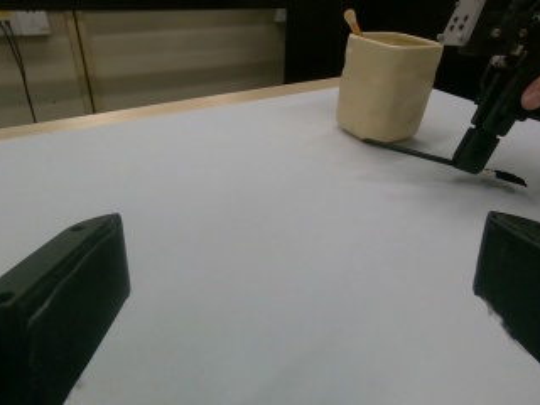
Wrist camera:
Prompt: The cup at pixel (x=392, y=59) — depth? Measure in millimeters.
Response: 367 millimeters

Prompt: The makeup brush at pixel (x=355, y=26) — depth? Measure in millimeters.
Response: 400 millimeters

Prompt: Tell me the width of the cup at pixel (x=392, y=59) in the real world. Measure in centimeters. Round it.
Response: 10 centimeters

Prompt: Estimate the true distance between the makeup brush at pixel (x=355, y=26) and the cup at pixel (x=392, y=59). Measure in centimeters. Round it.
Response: 7 centimeters

